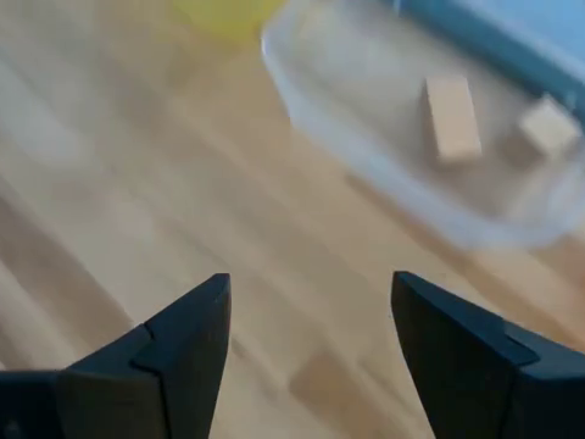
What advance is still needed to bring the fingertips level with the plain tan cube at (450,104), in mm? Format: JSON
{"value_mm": 195}
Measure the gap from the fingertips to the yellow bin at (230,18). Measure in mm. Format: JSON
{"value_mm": 299}
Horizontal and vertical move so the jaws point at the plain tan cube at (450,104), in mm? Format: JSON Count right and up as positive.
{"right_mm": 112, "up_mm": 35}
